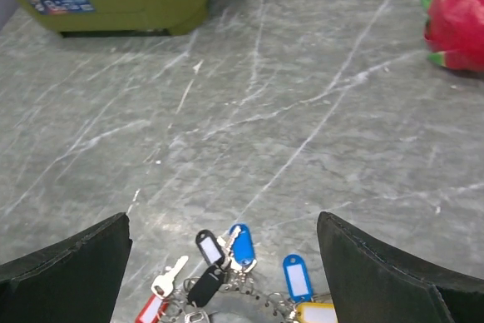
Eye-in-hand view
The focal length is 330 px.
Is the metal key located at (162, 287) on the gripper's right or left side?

Compared with the jaws, the metal key located at (162, 287) is off to the left.

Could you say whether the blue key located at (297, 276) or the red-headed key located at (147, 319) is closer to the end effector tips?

Between the blue key located at (297, 276) and the red-headed key located at (147, 319), the end effector is closest to the blue key.

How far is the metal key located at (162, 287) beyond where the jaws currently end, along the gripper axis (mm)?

The along-axis distance from the fingertips to the metal key located at (162, 287) works out to 59 mm.

